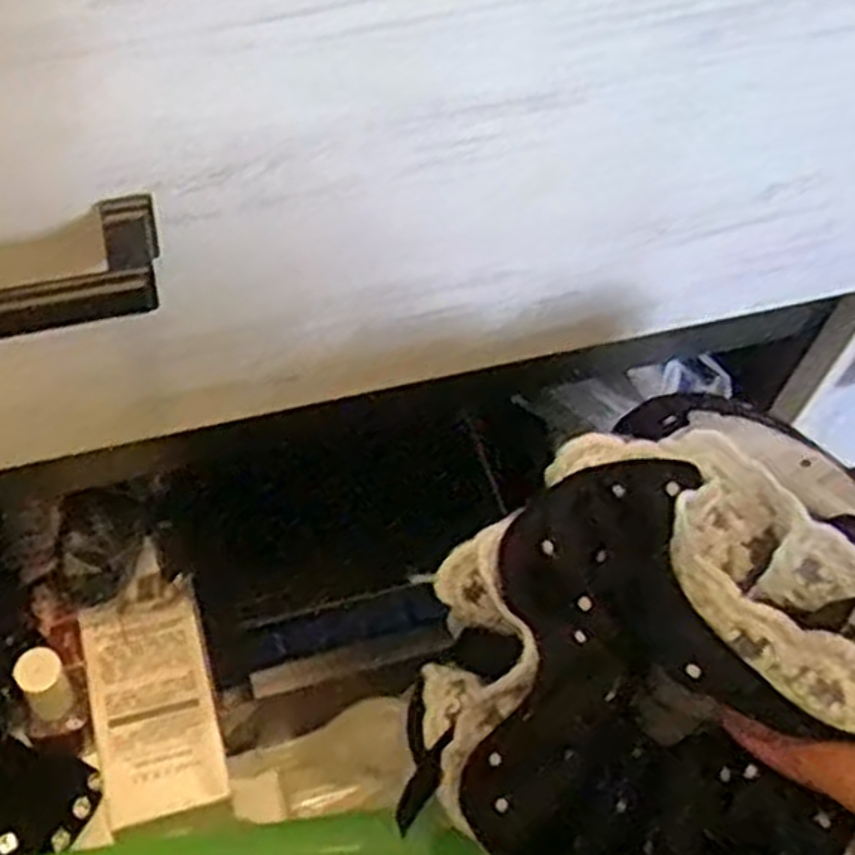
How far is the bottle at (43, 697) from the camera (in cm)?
41.7
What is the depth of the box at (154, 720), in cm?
43.4
